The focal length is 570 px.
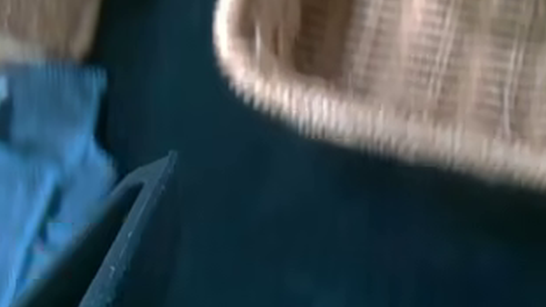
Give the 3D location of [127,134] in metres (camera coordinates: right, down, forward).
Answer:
(-0.063, -0.008, 0.265)

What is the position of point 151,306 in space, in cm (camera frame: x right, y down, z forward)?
(-2.2, 2.9, 10.8)

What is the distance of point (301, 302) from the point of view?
0.789 ft

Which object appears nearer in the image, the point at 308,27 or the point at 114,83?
the point at 308,27

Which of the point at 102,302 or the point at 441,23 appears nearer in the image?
the point at 102,302

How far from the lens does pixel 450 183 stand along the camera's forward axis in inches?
8.99

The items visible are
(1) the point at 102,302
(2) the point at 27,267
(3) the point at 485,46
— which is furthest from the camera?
(2) the point at 27,267

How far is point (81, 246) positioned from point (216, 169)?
15.2 centimetres

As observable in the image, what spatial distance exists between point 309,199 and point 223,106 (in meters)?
0.055

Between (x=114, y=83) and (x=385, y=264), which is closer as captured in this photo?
(x=385, y=264)

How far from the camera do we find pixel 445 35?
0.231 metres

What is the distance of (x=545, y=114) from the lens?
0.217m

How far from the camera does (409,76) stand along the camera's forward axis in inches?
9.15

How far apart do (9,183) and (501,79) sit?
0.206 m

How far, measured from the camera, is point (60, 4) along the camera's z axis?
0.830 feet

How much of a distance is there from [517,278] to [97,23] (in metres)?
0.213

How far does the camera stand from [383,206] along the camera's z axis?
0.770 ft

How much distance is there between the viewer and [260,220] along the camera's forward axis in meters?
0.247

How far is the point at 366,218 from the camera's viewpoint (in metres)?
0.236

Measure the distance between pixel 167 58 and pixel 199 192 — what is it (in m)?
0.060

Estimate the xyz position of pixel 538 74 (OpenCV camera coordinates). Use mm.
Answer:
(106, -32, 220)

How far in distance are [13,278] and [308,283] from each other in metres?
0.123

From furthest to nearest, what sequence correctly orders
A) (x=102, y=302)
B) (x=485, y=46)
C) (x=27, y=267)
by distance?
(x=27, y=267) > (x=485, y=46) > (x=102, y=302)
